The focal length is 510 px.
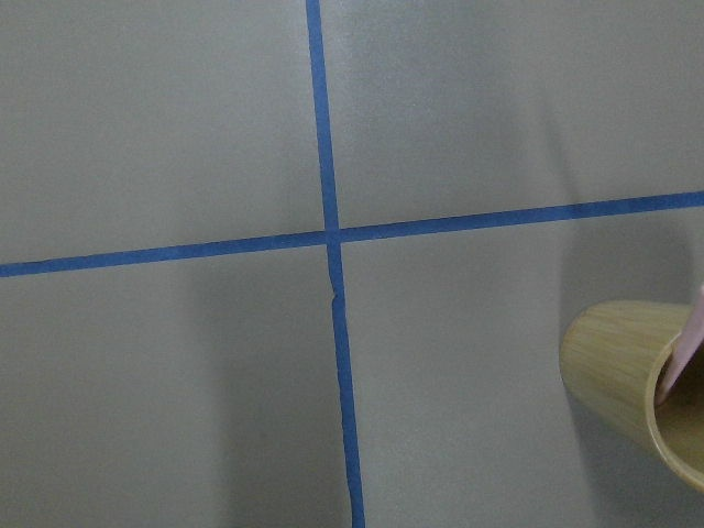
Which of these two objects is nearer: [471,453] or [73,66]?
[471,453]

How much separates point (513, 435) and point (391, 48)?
286mm

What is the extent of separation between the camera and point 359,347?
36.4 centimetres

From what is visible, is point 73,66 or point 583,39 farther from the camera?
point 73,66

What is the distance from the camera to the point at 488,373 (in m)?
0.35

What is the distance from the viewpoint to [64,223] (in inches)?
15.25

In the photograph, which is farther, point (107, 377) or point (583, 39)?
point (107, 377)

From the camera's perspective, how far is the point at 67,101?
38.9 centimetres

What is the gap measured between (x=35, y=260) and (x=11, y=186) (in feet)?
0.20

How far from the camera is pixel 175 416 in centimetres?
37.6

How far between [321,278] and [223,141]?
4.93 inches

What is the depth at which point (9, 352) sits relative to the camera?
0.39 meters

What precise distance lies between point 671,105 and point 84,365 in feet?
1.51

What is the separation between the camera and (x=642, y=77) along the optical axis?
13.69 inches

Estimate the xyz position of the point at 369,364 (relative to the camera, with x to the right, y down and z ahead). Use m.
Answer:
(0.011, 0.073, 0.363)

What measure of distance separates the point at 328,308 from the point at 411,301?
6.0cm

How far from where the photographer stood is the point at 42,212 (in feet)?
1.28

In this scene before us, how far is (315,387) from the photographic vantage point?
14.43 inches

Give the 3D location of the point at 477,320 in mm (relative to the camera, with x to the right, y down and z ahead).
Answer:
(87, 41, 356)

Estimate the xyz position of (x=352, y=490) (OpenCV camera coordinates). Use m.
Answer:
(-0.001, 0.162, 0.363)

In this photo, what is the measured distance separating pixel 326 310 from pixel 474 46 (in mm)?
215
